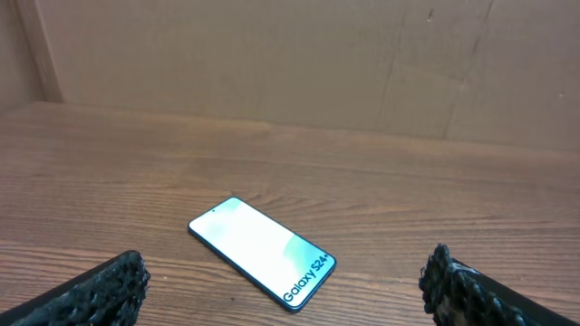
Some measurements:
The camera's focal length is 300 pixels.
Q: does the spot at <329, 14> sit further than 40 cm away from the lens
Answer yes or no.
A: yes
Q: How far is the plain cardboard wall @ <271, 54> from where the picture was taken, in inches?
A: 22.2 in
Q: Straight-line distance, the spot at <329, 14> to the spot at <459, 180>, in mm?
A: 363 mm
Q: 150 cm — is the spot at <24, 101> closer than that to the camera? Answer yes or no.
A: yes
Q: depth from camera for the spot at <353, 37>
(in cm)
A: 54.2 cm
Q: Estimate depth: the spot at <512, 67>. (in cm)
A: 55.3 cm
